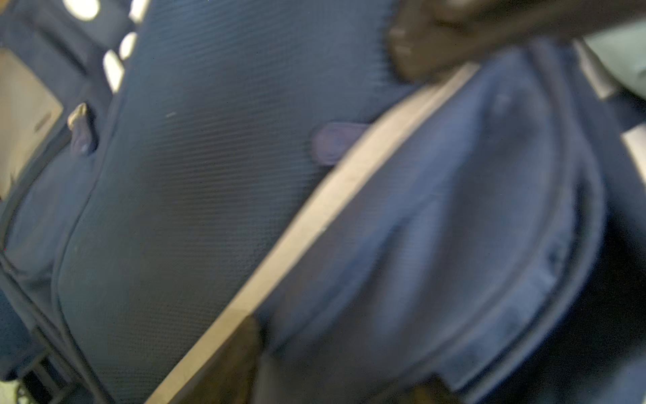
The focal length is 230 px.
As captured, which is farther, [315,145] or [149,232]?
[149,232]

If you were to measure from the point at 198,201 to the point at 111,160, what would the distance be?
0.062 metres

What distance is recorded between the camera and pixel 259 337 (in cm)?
9.1

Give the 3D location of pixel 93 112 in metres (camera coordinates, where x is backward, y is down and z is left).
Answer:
(-0.114, -0.042, 0.116)

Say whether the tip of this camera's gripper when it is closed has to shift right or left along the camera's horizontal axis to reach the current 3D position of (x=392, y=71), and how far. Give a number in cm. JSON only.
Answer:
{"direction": "right", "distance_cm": 1.9}

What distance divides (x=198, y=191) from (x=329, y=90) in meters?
0.064

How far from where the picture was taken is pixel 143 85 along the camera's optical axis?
9.2cm

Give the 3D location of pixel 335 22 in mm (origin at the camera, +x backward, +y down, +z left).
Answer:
(-62, -46, -4)

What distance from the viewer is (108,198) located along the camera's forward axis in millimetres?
111

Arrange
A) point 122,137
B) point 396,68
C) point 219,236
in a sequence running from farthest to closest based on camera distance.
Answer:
point 122,137 > point 219,236 > point 396,68

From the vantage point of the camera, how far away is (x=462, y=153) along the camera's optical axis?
66mm

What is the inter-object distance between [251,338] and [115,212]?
9.0 cm

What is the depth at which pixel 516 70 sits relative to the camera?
6.0 centimetres

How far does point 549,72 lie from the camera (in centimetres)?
6.1

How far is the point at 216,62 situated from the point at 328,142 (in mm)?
49

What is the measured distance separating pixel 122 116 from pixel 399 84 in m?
0.120

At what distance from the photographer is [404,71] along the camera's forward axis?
2.35 inches

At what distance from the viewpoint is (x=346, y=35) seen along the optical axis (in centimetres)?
6.3

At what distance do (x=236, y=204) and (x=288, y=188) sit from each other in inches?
0.94

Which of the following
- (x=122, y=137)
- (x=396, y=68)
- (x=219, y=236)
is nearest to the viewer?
(x=396, y=68)

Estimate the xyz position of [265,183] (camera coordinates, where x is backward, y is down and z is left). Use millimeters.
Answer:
(-82, -6, 21)

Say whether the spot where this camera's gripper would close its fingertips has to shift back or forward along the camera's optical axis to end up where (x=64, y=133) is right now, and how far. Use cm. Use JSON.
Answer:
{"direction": "forward", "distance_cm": 1.9}

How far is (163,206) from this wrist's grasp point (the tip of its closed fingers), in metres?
0.084

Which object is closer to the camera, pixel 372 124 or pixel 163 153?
pixel 372 124

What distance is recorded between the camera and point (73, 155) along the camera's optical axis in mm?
116

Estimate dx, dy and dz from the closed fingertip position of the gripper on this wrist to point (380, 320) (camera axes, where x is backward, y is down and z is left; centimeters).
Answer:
(1.6, -1.1, -2.0)
